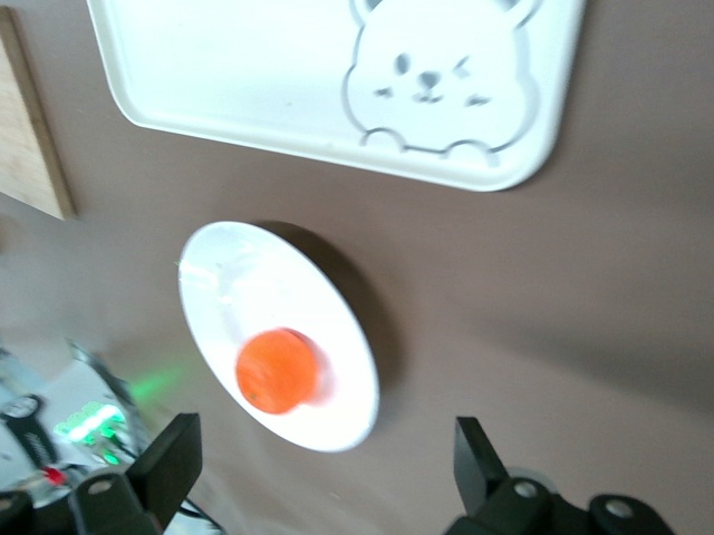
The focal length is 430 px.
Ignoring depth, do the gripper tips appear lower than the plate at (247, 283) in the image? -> yes
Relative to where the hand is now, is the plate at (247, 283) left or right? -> left
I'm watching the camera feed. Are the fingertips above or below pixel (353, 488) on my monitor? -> above
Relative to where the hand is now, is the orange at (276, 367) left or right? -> left
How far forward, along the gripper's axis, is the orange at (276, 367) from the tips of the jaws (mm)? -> ~179 mm
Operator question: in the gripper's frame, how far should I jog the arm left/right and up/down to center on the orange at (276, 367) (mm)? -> 54 mm to the left, 40 mm down
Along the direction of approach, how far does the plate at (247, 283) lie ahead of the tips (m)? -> ~0.224 m
